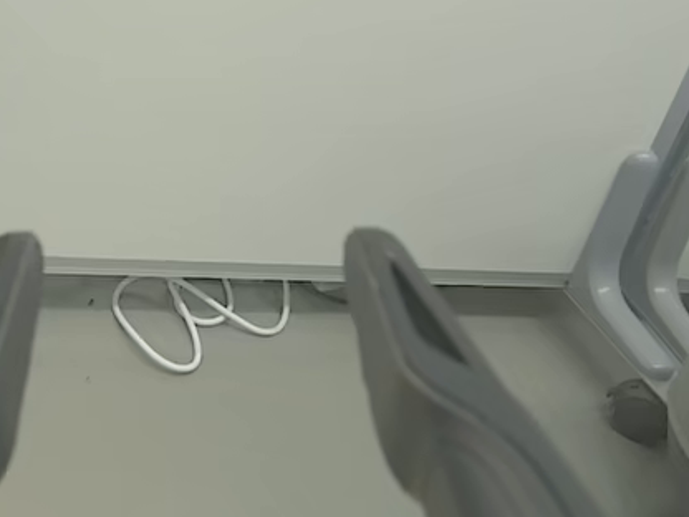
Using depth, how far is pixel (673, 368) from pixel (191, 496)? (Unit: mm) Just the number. 516
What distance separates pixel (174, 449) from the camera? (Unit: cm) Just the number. 72.9
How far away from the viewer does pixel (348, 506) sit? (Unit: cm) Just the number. 73.3
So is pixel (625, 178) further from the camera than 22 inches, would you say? Yes.
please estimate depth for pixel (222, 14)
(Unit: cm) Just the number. 68.4
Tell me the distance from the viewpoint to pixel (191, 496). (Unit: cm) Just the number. 69.5
